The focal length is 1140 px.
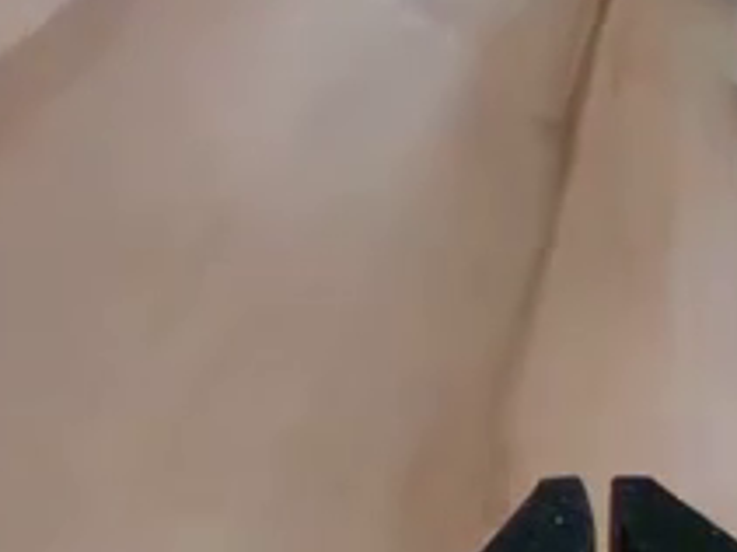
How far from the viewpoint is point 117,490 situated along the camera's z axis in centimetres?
20.3

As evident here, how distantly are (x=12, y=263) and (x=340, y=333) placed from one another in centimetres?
7.0

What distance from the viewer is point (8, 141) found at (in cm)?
24.9

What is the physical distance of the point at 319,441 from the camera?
0.231 m

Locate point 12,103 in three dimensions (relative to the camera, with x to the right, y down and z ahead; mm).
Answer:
(-76, -37, 257)

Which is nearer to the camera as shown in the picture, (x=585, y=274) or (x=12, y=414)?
(x=12, y=414)

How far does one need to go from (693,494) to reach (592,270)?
2.90 inches

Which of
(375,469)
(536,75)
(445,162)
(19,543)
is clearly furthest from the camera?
(536,75)

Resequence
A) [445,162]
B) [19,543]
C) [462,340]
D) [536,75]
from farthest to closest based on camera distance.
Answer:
1. [536,75]
2. [445,162]
3. [462,340]
4. [19,543]

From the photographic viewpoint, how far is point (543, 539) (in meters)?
0.088

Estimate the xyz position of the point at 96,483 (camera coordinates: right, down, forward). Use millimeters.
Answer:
(-47, 36, 203)

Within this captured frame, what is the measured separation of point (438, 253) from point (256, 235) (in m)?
0.051

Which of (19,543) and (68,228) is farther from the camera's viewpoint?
(68,228)

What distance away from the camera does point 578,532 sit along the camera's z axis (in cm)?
8.9

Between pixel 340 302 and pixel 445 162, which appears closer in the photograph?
pixel 340 302

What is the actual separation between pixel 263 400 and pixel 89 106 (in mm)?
83

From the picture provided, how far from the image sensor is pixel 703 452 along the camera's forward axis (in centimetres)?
28.6

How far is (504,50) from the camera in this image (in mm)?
383

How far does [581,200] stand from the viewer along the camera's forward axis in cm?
34.2

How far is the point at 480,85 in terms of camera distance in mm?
359

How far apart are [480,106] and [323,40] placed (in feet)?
0.172

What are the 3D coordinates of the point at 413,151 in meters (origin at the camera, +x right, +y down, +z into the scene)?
(0.014, -0.034, 0.317)

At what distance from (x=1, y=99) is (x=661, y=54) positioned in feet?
0.907
